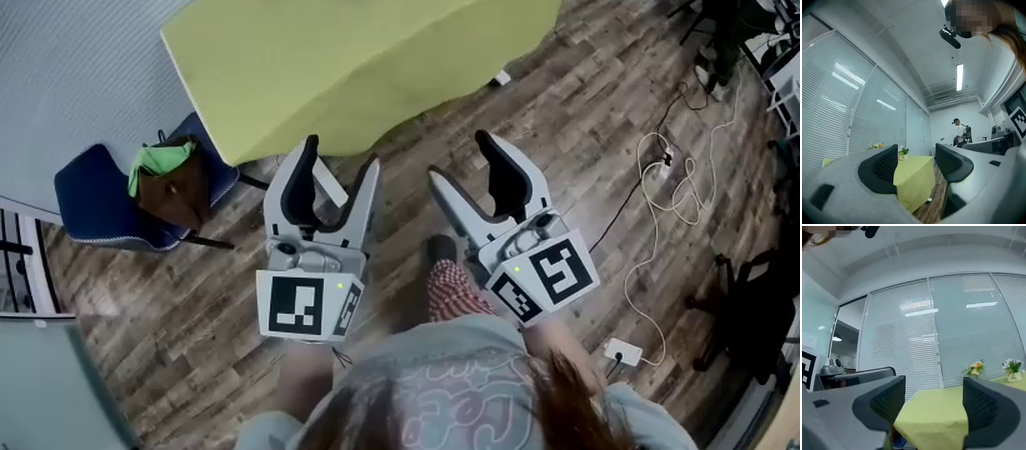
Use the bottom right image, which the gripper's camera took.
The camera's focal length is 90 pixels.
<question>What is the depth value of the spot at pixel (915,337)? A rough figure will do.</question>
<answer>1.14 m</answer>
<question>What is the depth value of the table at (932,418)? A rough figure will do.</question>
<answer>0.37 m</answer>
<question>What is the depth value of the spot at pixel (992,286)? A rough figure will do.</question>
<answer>1.00 m</answer>
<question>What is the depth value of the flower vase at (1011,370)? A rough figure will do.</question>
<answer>0.49 m</answer>
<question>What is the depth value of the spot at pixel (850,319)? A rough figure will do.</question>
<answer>2.01 m</answer>
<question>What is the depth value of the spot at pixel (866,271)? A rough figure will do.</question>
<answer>1.92 m</answer>
